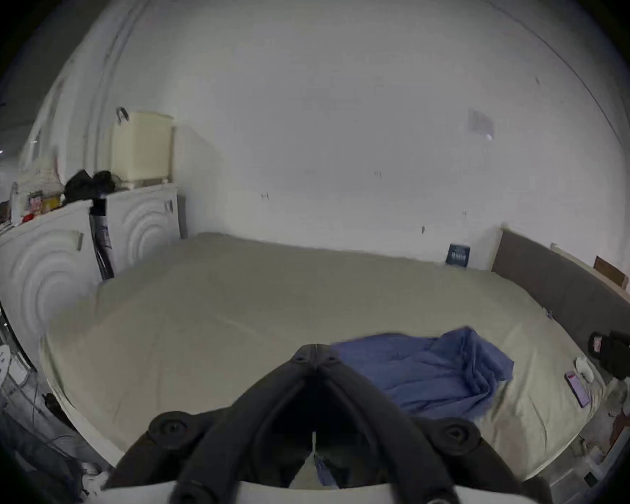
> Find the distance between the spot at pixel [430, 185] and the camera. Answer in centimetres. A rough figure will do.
105 centimetres
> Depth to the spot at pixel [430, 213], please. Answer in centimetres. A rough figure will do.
109 centimetres
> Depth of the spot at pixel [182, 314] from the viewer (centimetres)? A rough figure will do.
48 centimetres
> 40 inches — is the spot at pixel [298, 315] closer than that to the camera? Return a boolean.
true
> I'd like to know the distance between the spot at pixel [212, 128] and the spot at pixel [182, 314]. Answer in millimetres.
1185 millimetres
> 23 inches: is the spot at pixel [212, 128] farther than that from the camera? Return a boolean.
true
